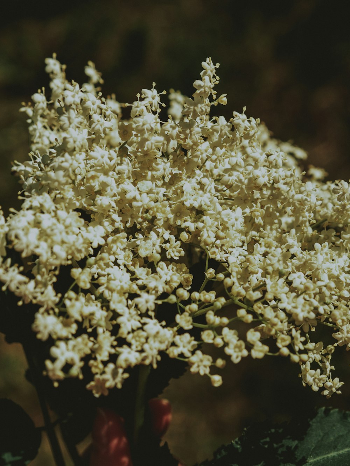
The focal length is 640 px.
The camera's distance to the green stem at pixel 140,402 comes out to 18.9 centimetres.
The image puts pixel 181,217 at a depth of 17.4 centimetres.
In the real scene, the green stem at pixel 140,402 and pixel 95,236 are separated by 5.5 centimetres, point to point.
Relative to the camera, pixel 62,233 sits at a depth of 15.9 centimetres.
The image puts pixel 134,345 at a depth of 15.8 centimetres.
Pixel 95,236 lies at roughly 16.6 centimetres from the camera.
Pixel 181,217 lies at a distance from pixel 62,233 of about 3.4 centimetres.
